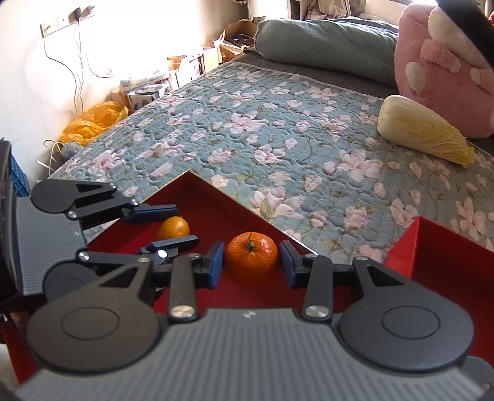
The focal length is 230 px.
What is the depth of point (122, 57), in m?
1.069
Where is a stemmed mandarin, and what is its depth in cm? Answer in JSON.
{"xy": [251, 254], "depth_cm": 12.1}
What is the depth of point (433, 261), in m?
0.158
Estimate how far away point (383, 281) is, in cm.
7.2
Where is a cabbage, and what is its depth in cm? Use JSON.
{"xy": [422, 132], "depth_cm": 28.3}
